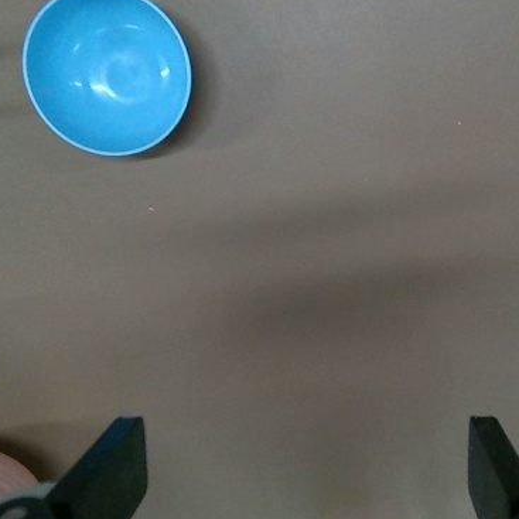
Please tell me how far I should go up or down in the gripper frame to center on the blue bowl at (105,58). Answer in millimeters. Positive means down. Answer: -177
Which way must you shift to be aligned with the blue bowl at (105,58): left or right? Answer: left
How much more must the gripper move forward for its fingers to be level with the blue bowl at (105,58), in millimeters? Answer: 335
